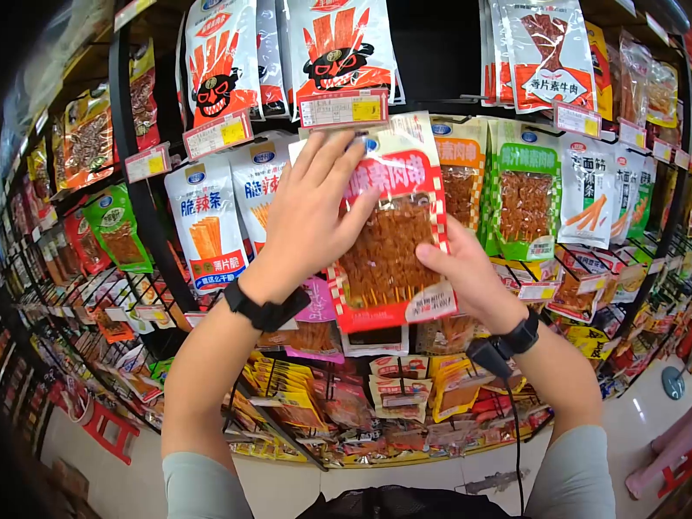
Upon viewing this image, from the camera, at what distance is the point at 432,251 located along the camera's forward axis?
0.294 m

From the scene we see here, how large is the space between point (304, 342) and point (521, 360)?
0.501 meters

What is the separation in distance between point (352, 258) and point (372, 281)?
0.129 ft

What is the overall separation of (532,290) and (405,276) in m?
0.250

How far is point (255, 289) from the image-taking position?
25.6 centimetres

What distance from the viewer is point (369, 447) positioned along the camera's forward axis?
34.21 inches

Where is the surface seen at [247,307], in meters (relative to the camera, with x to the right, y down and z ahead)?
(-0.099, 0.048, 0.253)

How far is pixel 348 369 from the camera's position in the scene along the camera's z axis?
814 millimetres

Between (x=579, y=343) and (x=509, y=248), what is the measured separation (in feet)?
1.797

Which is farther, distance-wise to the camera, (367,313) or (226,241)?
(226,241)

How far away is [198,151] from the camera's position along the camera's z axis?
0.280 metres

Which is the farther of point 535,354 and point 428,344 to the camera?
point 428,344

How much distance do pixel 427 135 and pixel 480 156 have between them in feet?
0.655

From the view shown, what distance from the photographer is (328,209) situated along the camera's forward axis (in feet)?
0.808

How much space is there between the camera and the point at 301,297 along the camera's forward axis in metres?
0.311

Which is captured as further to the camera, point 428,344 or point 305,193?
point 428,344

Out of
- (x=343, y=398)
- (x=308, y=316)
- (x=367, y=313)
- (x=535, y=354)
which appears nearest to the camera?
(x=535, y=354)

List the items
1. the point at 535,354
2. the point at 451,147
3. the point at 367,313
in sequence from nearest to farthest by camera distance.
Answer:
1. the point at 535,354
2. the point at 367,313
3. the point at 451,147

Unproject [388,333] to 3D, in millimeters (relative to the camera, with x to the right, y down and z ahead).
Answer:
(108, 190, 660)

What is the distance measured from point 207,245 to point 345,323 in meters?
0.299

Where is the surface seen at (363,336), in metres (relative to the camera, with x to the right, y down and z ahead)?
(0.042, 0.199, 0.667)

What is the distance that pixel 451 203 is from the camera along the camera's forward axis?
463 mm

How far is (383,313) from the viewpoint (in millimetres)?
349
